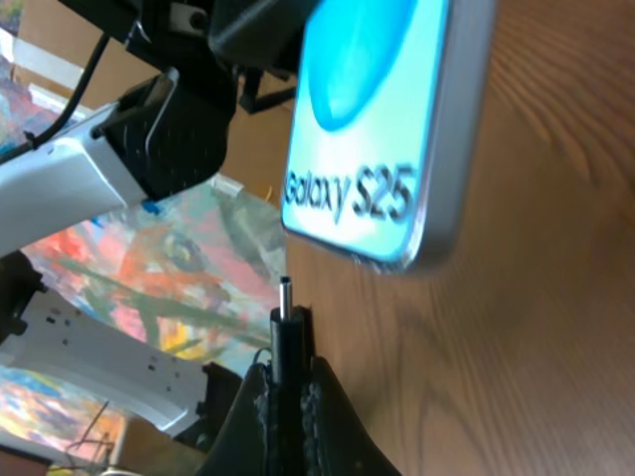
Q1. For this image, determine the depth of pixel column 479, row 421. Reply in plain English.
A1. Pixel column 479, row 421 sits 35.3 cm from the camera.

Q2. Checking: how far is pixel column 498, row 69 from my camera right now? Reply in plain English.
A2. Pixel column 498, row 69 appears at a camera distance of 51.7 cm.

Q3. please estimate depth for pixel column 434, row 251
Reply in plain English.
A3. In camera coordinates, pixel column 434, row 251 has a depth of 6.3 cm.

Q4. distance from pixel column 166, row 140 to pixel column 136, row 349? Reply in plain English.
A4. The distance of pixel column 166, row 140 from pixel column 136, row 349 is about 26.9 cm.

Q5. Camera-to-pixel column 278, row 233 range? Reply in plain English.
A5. In this image, the depth of pixel column 278, row 233 is roughly 105.1 cm.

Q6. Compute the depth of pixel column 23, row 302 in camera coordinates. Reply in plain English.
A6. From the lens, pixel column 23, row 302 is about 34.9 cm away.

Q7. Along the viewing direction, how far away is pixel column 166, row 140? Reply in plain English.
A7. Pixel column 166, row 140 is at a depth of 23.5 cm.

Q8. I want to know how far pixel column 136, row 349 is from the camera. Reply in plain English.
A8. In camera coordinates, pixel column 136, row 349 has a depth of 42.0 cm.

